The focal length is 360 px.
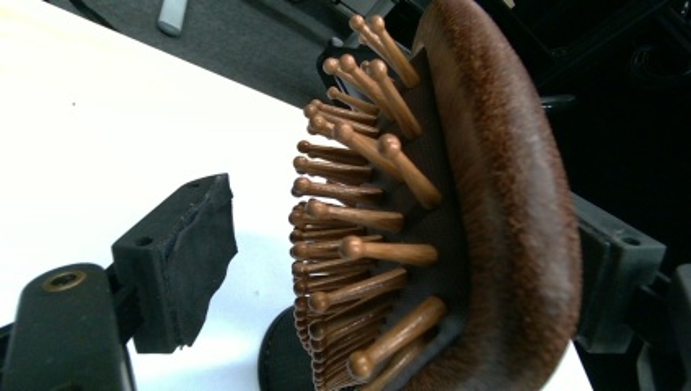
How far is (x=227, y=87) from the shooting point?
0.331 metres

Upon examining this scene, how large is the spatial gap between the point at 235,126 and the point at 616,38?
4.053ft

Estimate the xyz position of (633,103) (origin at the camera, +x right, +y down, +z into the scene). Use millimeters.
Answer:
(860, -276, 1049)

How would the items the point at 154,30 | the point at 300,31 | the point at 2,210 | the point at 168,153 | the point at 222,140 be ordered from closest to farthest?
the point at 2,210, the point at 168,153, the point at 222,140, the point at 154,30, the point at 300,31

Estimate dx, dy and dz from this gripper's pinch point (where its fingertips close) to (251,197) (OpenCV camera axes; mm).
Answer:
(-80, 0, 154)

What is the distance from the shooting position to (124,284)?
0.068 m

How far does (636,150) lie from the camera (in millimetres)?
1038

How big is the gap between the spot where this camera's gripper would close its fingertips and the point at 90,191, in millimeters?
176

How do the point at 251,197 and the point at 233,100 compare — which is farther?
the point at 233,100

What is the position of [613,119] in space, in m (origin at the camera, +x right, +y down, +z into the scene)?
(0.828, -0.235, 1.083)

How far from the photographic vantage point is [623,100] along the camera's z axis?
42.02 inches

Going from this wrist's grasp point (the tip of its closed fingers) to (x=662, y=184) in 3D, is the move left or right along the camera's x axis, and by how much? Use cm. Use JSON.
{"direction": "right", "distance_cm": 88.5}

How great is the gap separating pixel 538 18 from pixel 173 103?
1342mm

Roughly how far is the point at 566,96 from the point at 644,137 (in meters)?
0.470

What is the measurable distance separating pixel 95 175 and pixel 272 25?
5.086 ft

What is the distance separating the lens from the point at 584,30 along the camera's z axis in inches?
45.48

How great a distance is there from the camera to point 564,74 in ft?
3.753

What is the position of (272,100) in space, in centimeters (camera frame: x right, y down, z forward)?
(-7.5, -9.9, 36.5)

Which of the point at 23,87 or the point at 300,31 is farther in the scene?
the point at 300,31

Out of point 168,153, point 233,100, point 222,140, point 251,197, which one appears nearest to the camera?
point 168,153

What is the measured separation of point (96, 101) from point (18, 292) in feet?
0.459

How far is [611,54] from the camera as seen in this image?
42.85 inches

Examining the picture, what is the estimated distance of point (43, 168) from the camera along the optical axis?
0.188 metres

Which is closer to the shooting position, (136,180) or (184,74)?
(136,180)

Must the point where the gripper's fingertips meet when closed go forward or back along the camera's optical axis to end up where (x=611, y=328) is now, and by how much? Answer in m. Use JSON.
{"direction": "back", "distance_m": 0.041}

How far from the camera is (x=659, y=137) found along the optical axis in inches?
39.39

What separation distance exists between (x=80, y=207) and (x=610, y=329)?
0.232 metres
